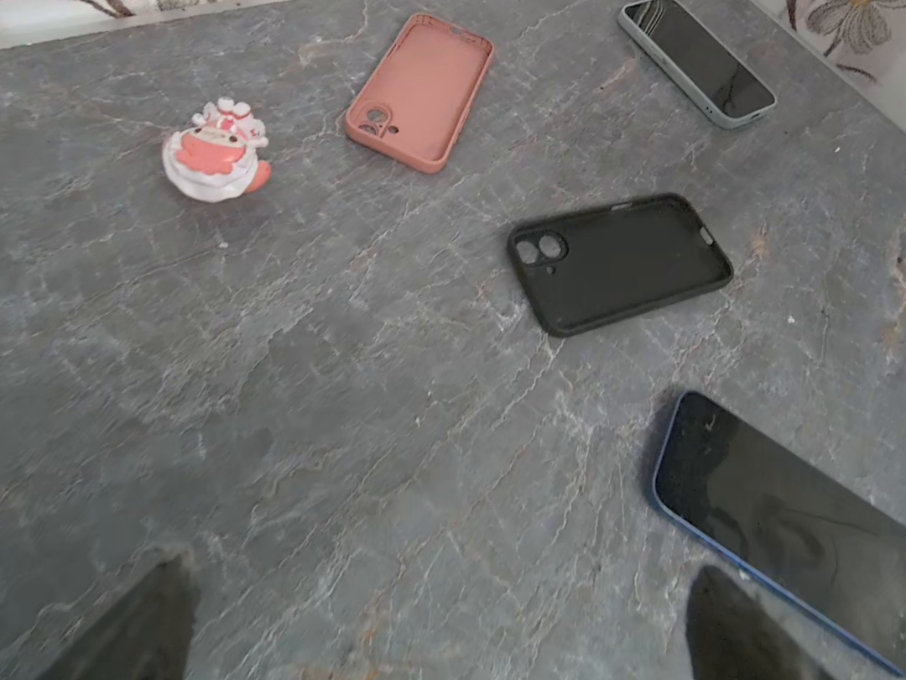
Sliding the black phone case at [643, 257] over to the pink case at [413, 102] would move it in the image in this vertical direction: up.
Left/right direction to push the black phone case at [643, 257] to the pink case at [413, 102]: left.
